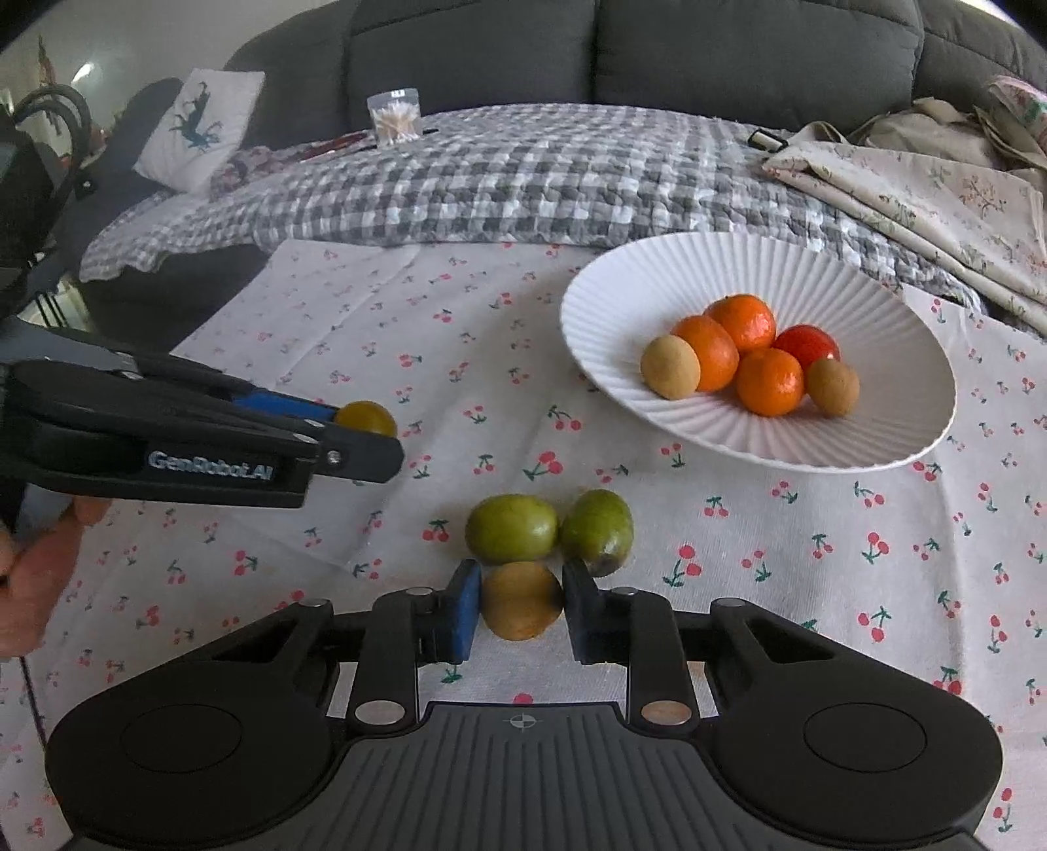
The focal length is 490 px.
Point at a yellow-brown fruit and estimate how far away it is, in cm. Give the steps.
Position in the image: (521, 599)
Opposite edges: (522, 562), (522, 640)
Apparent size = 640 − 562 = 78 px
Real size ≈ 2.1 cm
Depth = focal length × real size / apparent size = 490 × 2.1 / 78 = 13.2 cm
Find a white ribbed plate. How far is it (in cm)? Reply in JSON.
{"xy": [870, 294], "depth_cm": 23.6}
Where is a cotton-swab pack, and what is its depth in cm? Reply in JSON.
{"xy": [394, 118], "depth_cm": 53.3}
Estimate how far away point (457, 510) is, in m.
0.21
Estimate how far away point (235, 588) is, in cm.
19.3
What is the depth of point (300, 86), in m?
0.85
